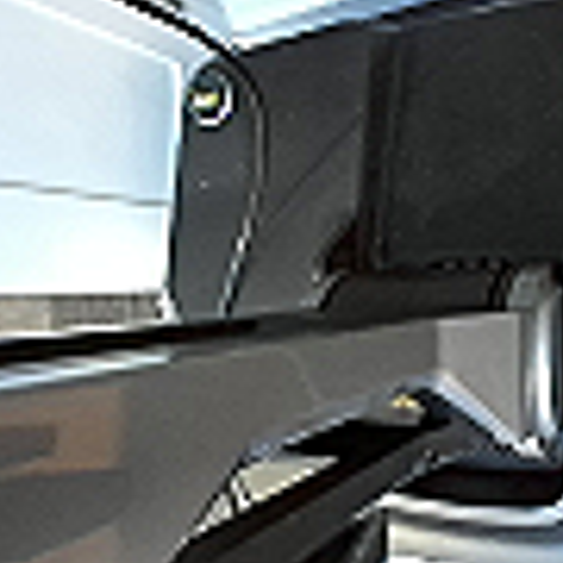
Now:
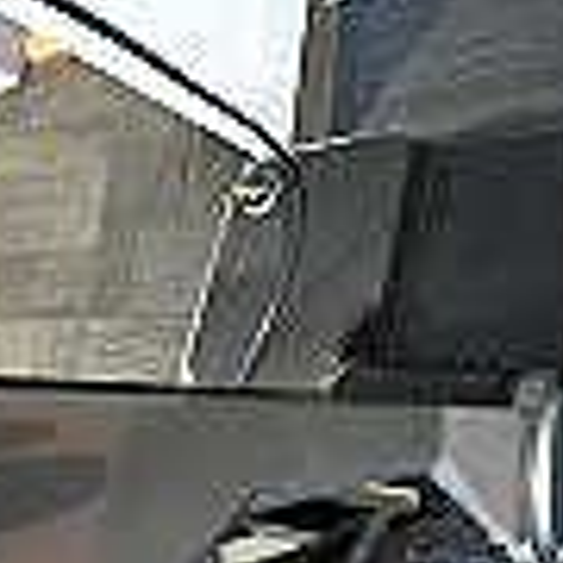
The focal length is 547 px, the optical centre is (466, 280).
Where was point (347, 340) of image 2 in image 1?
[328, 254]
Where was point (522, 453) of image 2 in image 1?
[521, 353]
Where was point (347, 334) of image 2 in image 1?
[327, 247]
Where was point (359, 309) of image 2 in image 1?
[336, 220]
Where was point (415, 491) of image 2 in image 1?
[418, 403]
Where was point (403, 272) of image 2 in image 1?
[378, 174]
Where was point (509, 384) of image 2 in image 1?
[503, 282]
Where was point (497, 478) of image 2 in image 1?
[497, 381]
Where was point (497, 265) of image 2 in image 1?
[477, 158]
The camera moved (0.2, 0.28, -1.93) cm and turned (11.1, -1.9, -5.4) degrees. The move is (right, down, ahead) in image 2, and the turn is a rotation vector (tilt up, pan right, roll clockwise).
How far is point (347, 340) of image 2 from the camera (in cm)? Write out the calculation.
Same point in image 1: (328, 254)
Lens distortion: small
Without the rotation = (328, 254) rotated by (-11.1, 1.9, 5.4) degrees = (344, 348)
Parallax in y = 348 - 340 = 8 px, too small to triangulate
Depth by eye: about 49.9 cm
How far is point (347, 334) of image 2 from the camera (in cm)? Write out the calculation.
Same point in image 1: (327, 247)
Lens distortion: small
Without the rotation = (327, 247) rotated by (-11.1, 1.9, 5.4) degrees = (344, 341)
Parallax in y = 341 - 334 = 7 px, too small to triangulate
Depth by eye: about 50.2 cm
